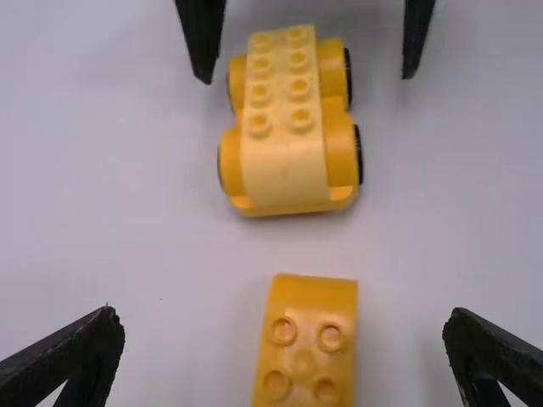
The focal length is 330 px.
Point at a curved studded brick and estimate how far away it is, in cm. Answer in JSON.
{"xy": [305, 351], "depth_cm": 10.6}
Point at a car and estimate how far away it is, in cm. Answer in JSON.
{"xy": [284, 136], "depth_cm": 12.4}
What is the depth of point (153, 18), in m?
0.25
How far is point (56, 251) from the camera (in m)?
0.17
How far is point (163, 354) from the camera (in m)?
0.14
